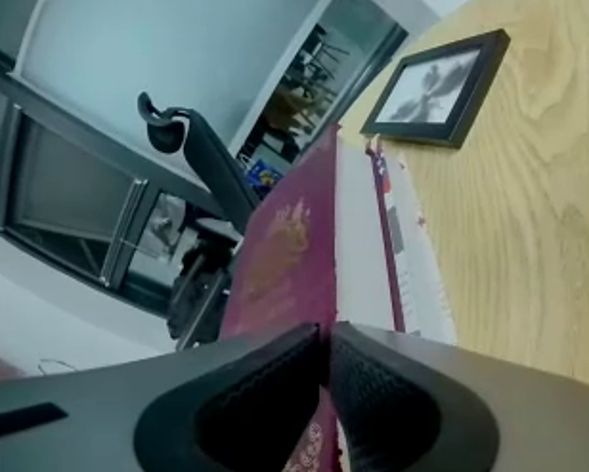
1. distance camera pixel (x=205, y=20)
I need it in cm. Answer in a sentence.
The distance between the lens and pixel (x=205, y=20) is 105.0 cm.
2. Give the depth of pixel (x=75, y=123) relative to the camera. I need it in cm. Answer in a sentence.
Measured from the camera, pixel (x=75, y=123) is 115.8 cm away.
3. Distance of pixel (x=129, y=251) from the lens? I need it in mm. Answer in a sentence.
Pixel (x=129, y=251) is at a depth of 1599 mm.
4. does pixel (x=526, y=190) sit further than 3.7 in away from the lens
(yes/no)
Yes
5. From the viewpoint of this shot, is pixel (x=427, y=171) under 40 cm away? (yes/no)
Yes
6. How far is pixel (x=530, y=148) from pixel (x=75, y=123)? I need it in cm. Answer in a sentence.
The estimated distance from pixel (x=75, y=123) to pixel (x=530, y=148) is 163.0 cm.
